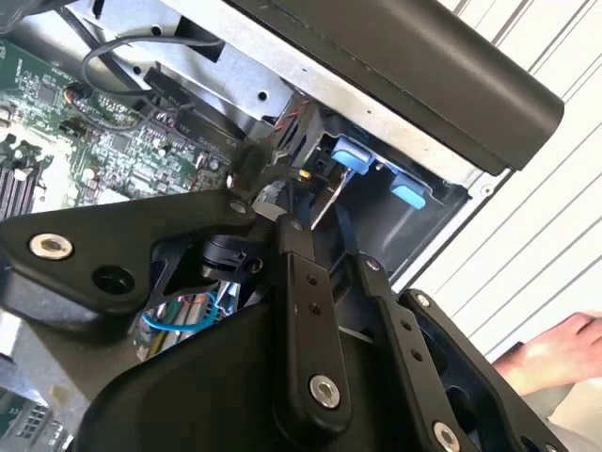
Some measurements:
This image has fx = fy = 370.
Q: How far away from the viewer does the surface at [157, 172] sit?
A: approximately 30.7 centimeters
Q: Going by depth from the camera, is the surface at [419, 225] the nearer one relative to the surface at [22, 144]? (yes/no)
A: yes
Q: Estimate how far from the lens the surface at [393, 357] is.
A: approximately 8.3 centimeters
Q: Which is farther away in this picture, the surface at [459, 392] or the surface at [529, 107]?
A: the surface at [529, 107]
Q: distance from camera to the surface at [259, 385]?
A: approximately 7.0 centimeters
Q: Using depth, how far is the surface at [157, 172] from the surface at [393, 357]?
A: approximately 27.3 centimeters
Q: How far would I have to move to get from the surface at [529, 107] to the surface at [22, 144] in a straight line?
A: approximately 34.7 centimeters
